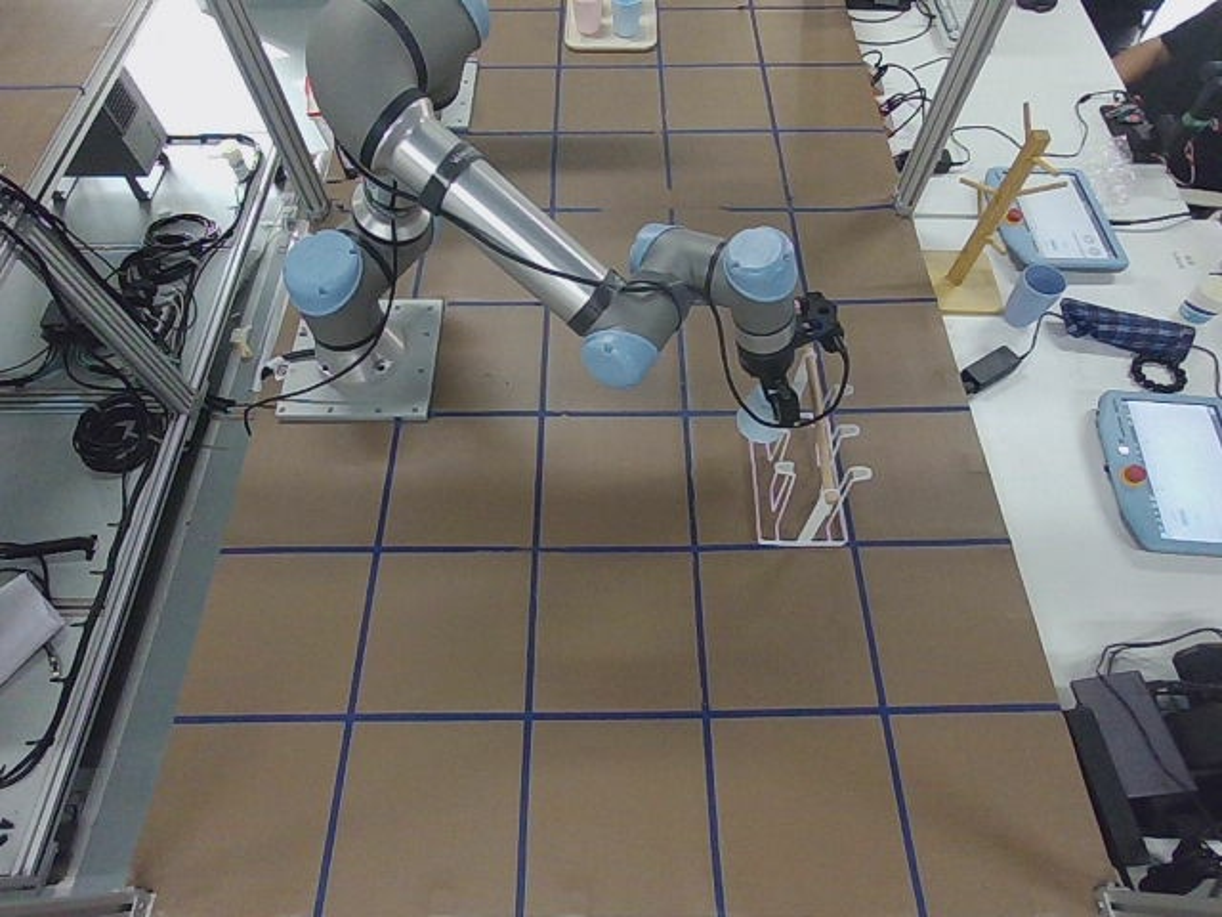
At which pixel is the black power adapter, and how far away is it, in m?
(988, 369), 1.283 m
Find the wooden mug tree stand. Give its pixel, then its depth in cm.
(970, 279), 140.0 cm
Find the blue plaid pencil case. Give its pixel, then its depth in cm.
(1093, 323), 131.4 cm
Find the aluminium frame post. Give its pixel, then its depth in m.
(965, 67), 1.142 m
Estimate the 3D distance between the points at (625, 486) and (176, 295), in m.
1.762
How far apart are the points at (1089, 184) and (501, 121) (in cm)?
129.2
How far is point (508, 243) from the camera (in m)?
0.726
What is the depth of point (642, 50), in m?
1.691
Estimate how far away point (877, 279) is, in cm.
131.5
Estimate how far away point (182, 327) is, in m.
2.080
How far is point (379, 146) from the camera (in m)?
0.689
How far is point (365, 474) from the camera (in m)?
1.124
